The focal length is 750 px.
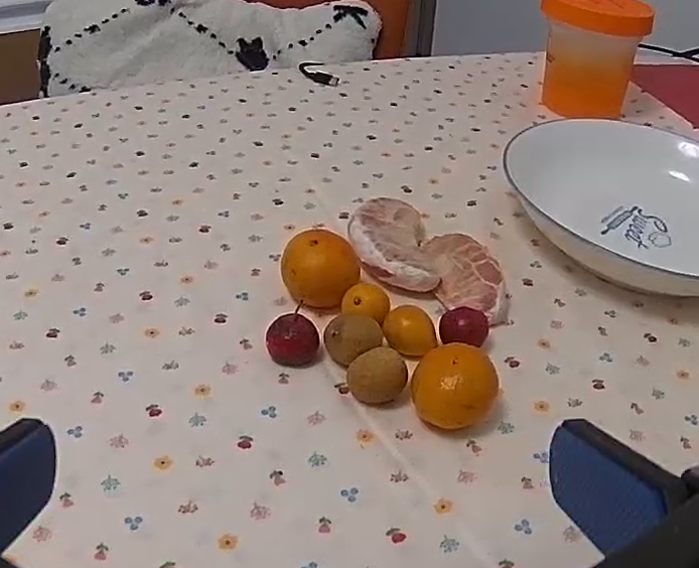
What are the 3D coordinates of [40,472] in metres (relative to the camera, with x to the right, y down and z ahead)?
(-0.057, 0.036, 0.129)

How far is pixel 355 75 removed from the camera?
0.694m

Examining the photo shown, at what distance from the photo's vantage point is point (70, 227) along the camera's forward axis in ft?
1.498

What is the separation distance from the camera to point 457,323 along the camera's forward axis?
37.5 cm

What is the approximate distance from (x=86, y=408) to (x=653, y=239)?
37.0cm

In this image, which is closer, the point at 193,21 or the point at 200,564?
the point at 200,564

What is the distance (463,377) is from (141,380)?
0.154 metres

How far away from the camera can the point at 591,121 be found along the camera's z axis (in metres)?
0.545

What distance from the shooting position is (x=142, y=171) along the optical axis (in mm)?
522

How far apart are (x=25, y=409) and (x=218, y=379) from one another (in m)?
0.095

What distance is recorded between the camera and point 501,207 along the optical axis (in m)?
0.508

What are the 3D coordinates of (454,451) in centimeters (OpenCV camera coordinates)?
(4.8, 7.6, 33.1)

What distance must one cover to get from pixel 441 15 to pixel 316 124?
1.615 m

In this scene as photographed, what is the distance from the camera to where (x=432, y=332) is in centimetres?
37.5

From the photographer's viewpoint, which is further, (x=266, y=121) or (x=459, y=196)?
(x=266, y=121)

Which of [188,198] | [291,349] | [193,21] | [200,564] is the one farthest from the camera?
[193,21]

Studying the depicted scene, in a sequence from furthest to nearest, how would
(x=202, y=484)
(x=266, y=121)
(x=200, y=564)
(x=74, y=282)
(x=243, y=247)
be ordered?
(x=266, y=121) → (x=243, y=247) → (x=74, y=282) → (x=202, y=484) → (x=200, y=564)

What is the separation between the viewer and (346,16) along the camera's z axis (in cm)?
99.7

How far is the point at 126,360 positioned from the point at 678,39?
124.1 centimetres

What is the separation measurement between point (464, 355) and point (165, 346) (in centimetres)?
15.1

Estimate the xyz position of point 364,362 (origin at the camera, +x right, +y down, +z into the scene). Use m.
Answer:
(0.007, 0.036, 0.346)

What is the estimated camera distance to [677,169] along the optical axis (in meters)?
0.529

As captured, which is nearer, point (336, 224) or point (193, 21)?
point (336, 224)
